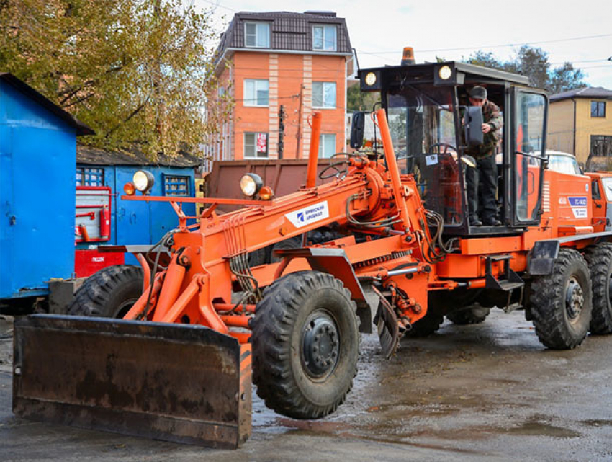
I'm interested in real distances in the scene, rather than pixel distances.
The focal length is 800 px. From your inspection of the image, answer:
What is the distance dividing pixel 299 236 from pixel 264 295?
8.62 feet

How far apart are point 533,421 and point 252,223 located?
2882 millimetres

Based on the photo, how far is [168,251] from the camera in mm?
6734

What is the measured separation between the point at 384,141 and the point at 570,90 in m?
64.6

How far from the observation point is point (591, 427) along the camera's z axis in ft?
20.7

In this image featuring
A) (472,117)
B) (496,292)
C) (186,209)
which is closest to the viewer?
(472,117)

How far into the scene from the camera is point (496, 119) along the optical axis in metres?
9.28

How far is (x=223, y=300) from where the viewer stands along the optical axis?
6.68 meters

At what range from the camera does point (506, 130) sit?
9.58 metres

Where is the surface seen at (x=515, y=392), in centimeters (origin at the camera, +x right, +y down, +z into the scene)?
(200, 155, 766)

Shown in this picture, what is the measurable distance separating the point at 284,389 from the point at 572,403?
9.35 feet

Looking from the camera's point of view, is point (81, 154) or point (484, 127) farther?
point (81, 154)

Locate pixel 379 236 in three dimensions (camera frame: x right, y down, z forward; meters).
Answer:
(0.80, 0.05, 8.68)

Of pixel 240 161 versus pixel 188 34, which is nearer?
pixel 188 34

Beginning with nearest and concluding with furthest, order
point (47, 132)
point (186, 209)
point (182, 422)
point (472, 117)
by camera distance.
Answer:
point (182, 422)
point (472, 117)
point (47, 132)
point (186, 209)

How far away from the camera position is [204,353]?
556 cm

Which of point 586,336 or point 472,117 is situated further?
point 586,336

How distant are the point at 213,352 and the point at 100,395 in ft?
3.39

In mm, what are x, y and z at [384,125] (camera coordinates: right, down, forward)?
(842, -1123, 8539)

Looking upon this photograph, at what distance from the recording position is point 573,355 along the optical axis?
955 centimetres

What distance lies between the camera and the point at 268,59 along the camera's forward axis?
4466 cm

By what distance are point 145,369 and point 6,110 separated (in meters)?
7.16

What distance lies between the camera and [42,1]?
49.8 feet
